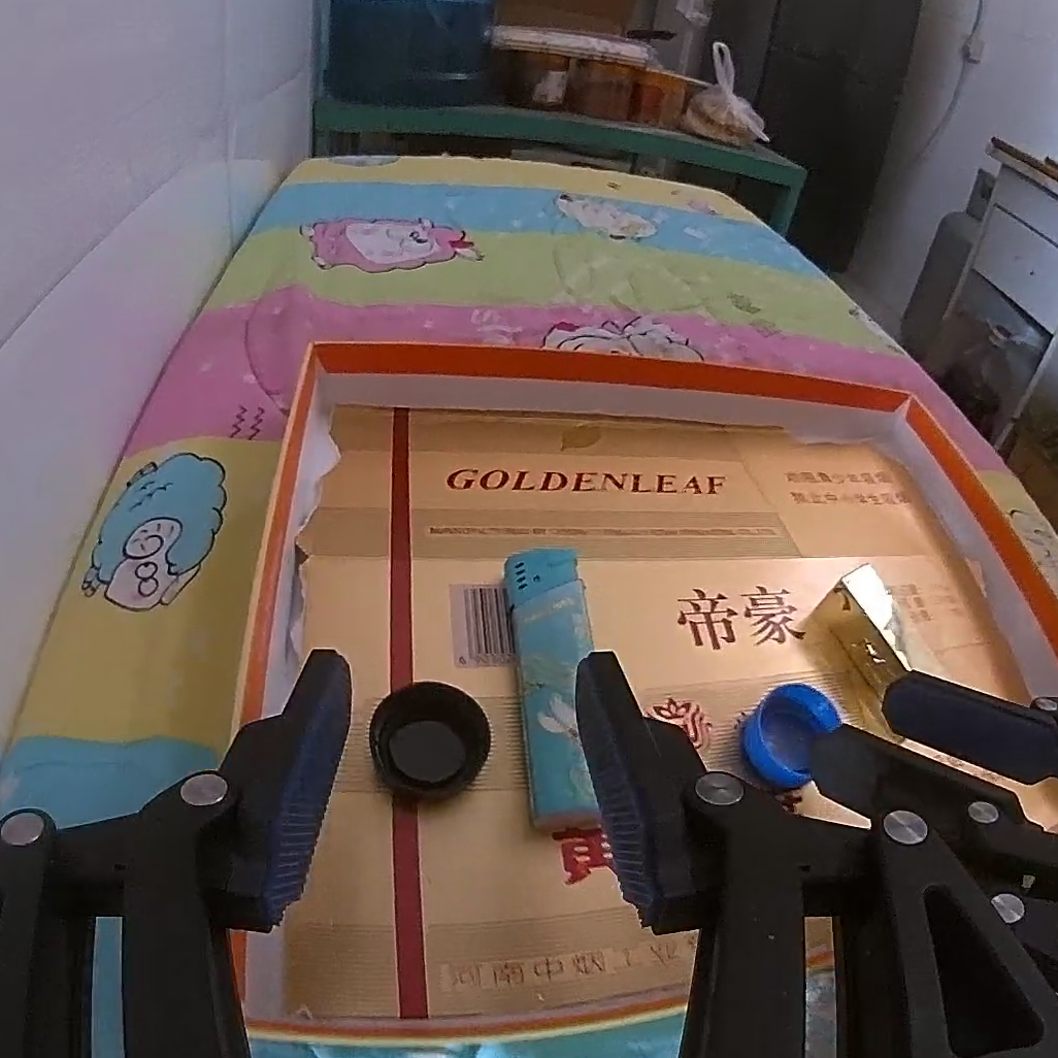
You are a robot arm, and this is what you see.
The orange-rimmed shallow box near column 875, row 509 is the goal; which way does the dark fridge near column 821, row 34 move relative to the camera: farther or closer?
Closer

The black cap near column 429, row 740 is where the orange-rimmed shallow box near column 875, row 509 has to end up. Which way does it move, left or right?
Left

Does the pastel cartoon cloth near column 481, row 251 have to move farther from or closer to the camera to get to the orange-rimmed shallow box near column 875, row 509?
Closer

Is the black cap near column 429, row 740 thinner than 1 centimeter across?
No

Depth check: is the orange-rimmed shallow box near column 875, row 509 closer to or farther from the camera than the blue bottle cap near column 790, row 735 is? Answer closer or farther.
Farther

